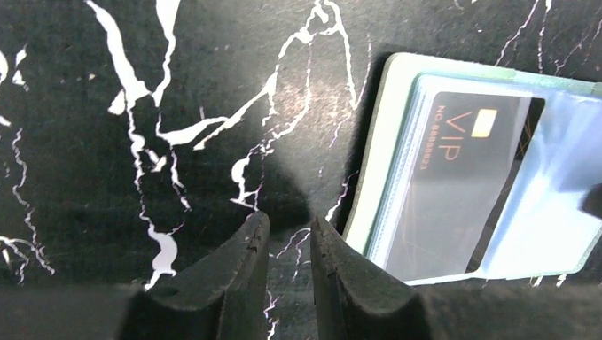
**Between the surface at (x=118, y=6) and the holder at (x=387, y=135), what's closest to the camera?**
the surface at (x=118, y=6)

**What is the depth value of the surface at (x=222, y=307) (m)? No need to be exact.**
0.07 m

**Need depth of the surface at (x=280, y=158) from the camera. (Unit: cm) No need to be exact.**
14 cm

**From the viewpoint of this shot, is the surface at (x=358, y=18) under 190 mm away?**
yes

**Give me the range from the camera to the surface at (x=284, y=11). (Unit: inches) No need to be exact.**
5 in

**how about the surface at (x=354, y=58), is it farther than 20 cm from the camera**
no

